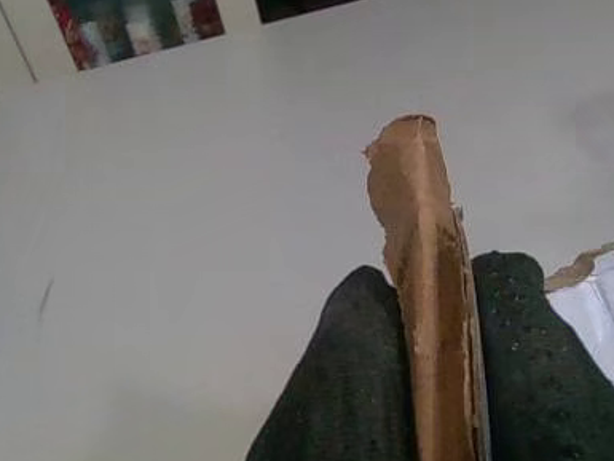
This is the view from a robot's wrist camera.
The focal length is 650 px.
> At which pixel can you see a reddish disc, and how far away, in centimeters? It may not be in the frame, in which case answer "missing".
missing
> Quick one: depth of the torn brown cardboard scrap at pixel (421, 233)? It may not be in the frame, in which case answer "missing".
7.7 centimetres
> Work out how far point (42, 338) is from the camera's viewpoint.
26.8 centimetres
